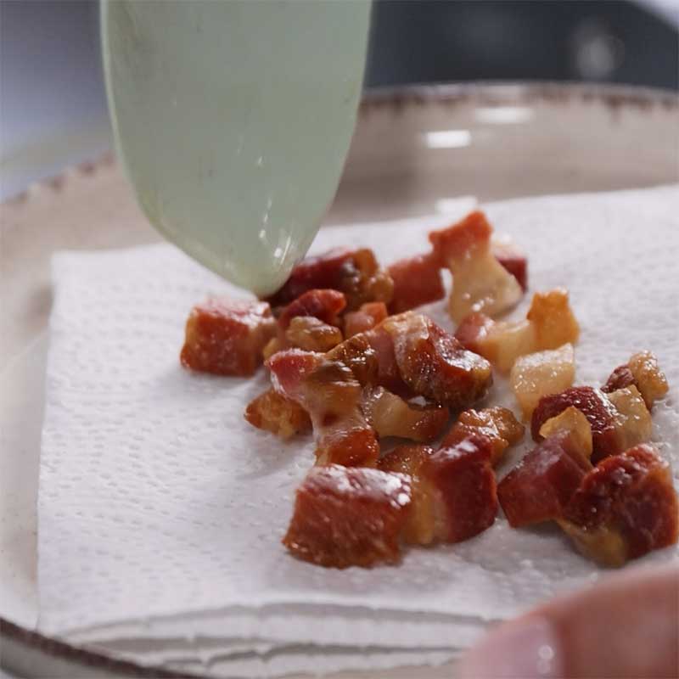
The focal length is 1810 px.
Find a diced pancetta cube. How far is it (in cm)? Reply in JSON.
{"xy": [349, 516], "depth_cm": 20.4}
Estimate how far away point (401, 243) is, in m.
0.284
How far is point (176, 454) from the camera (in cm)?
23.0
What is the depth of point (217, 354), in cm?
24.7
